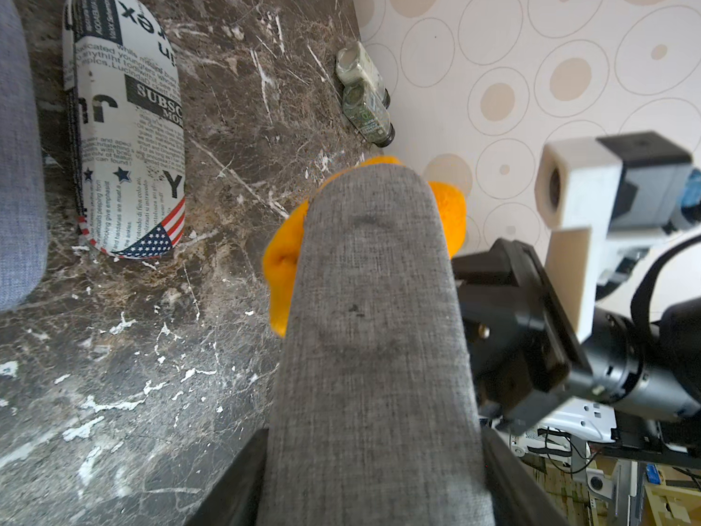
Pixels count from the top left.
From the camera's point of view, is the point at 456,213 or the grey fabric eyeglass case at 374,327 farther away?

The point at 456,213

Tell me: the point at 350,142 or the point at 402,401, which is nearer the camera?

The point at 402,401

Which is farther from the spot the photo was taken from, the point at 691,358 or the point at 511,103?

The point at 511,103

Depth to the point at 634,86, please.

45.7 centimeters

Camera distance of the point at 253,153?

33.8 centimeters

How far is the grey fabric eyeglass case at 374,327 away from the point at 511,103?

60.0 centimeters

